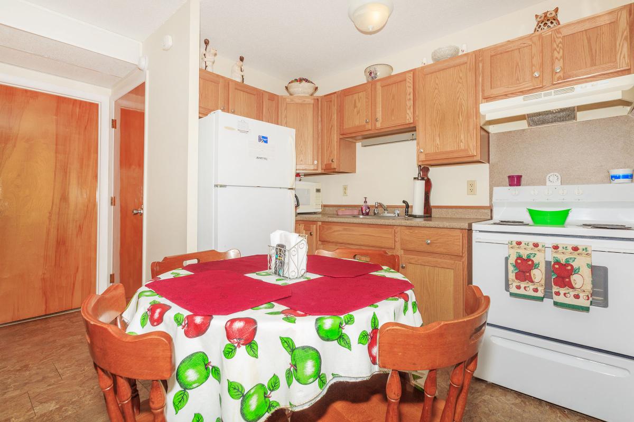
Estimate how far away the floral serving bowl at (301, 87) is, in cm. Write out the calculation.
Opposite edges: (285, 87), (318, 87)
Physical span: about 36.0 cm
Span in pixels = 318 - 285 = 33 px
Focal length: about 310 px
Depth = focal length * physical span / span in pixels = 310 * 36.0 / 33 = 338.2 cm
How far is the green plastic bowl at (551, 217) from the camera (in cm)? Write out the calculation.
Opposite edges: (526, 210), (571, 210)
Physical span: about 27.1 cm
Span in pixels = 571 - 526 = 45 px
Depth = focal length * physical span / span in pixels = 310 * 27.1 / 45 = 186.7 cm
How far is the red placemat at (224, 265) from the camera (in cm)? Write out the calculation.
Opposite edges: (184, 269), (267, 257)
Physical span: about 35.4 cm
Span in pixels = sqrt((267 - 184)^2 + (269 - 257)^2) = 84 px
Depth = focal length * physical span / span in pixels = 310 * 35.4 / 84 = 130.6 cm
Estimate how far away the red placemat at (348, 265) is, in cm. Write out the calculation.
Opposite edges: (307, 258), (381, 269)
Physical span: about 30.9 cm
Span in pixels = sqrt((381 - 307)^2 + (269 - 258)^2) = 75 px
Depth = focal length * physical span / span in pixels = 310 * 30.9 / 75 = 127.7 cm
